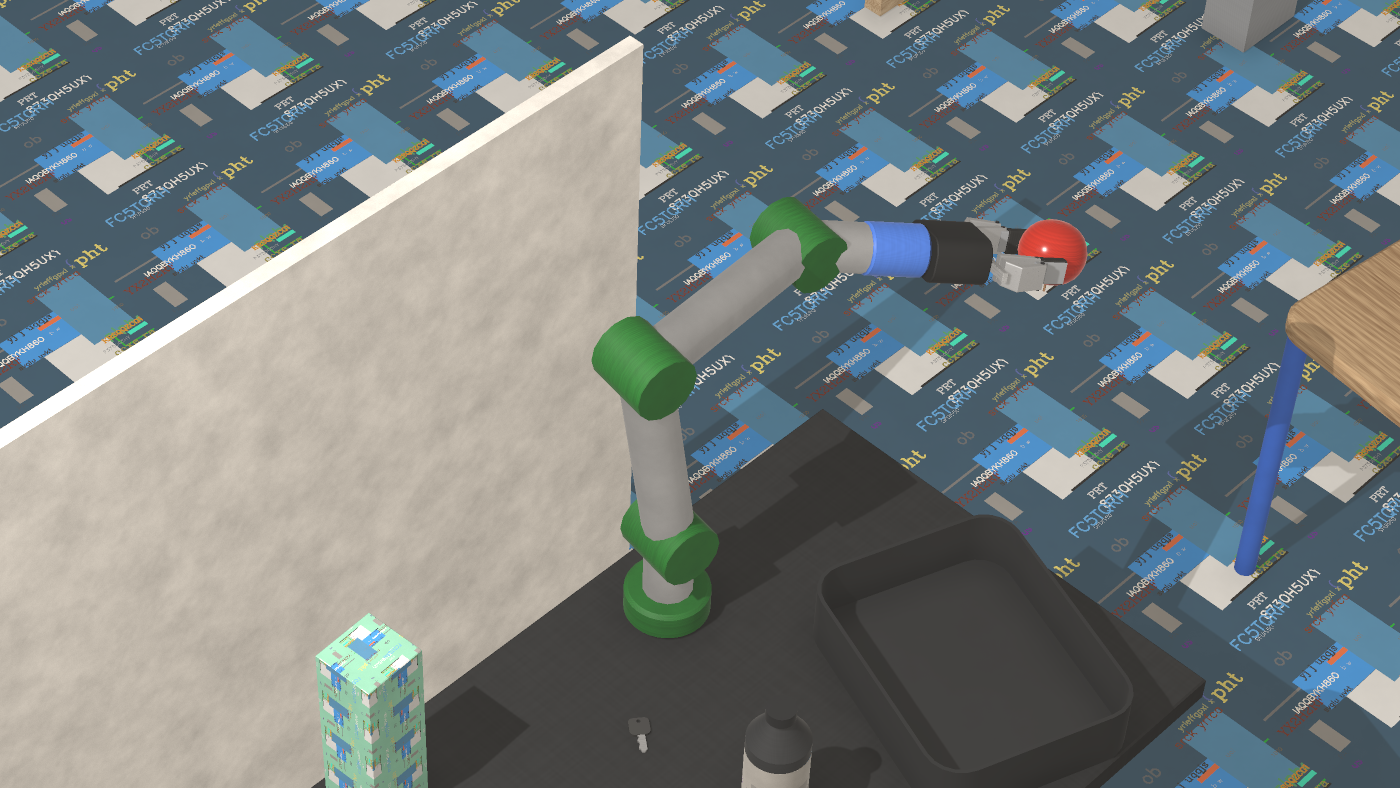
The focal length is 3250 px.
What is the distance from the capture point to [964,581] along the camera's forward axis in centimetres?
333.4

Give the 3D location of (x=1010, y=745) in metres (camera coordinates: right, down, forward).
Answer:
(0.305, 0.345, 3.188)

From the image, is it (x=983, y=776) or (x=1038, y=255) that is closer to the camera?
(x=983, y=776)

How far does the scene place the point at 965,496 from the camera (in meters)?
4.343

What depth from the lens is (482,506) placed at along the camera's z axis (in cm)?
367.5

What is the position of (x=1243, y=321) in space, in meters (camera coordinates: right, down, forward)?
(0.769, -0.103, 4.594)

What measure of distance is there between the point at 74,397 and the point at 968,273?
900mm

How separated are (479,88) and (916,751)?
202.3 cm

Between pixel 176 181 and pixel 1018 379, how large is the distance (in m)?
1.256

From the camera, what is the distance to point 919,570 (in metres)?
3.325

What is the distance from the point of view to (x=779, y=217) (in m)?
3.233

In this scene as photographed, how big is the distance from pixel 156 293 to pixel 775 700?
1791 millimetres

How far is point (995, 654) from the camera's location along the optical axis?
10.721 feet

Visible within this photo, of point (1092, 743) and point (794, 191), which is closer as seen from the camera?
point (1092, 743)

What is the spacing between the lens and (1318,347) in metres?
3.912

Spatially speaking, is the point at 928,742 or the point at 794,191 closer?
the point at 928,742

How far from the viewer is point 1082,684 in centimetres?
324.4

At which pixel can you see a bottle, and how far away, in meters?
(777, 747), 3.032 meters
